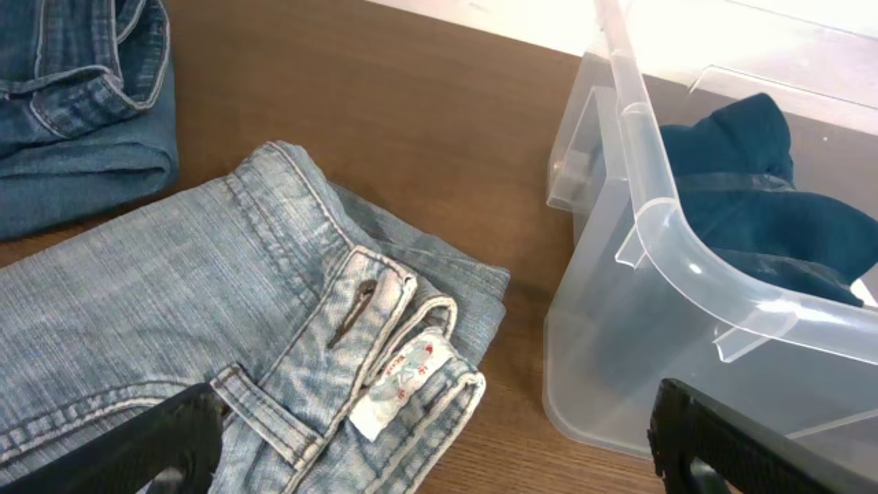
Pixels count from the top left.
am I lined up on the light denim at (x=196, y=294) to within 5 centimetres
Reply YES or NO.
NO.

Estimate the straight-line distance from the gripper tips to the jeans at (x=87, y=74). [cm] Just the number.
26.2

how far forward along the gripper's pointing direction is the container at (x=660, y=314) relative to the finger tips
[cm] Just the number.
5.2

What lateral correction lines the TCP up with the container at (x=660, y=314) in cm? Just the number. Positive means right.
7.4

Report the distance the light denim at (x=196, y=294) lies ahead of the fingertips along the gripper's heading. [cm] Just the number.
9.2

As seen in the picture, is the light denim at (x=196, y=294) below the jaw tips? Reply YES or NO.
NO.

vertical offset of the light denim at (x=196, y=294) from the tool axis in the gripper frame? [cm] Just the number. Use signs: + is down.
3.0

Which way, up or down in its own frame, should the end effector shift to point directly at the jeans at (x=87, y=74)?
up

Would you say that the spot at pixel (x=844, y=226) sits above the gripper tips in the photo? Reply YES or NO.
YES.

